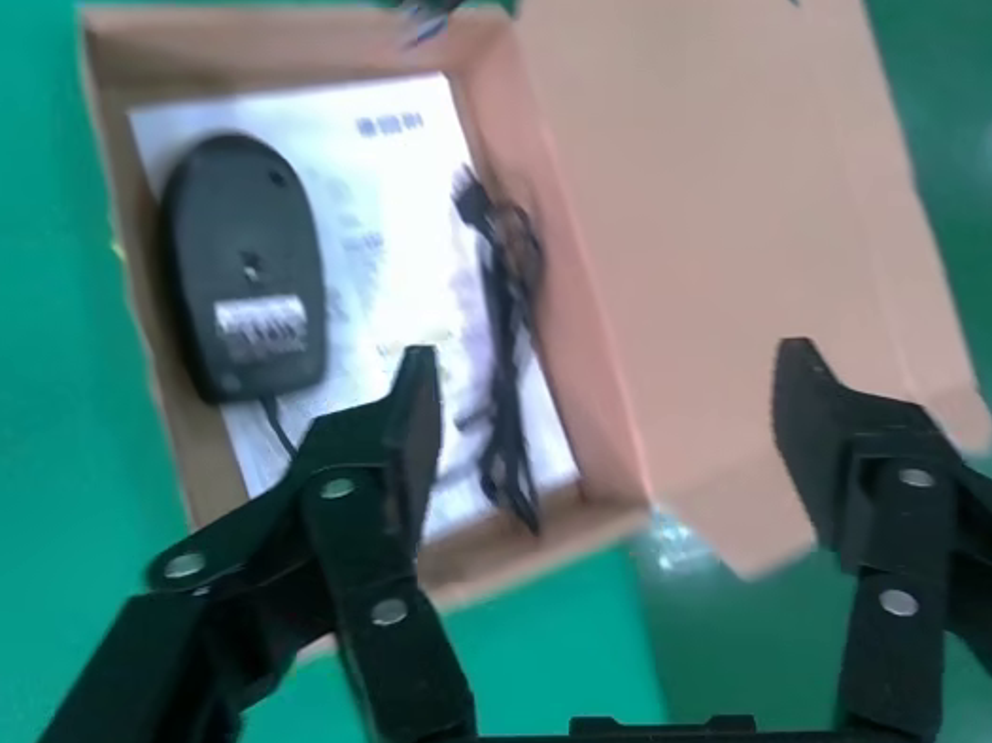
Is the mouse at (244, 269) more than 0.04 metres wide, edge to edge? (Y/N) Y
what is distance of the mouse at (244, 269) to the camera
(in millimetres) ~326 millimetres
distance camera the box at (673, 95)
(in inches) ~16.8 inches
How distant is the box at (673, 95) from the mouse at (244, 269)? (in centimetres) ~23.2 centimetres
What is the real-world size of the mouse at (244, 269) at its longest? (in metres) ~0.107 metres
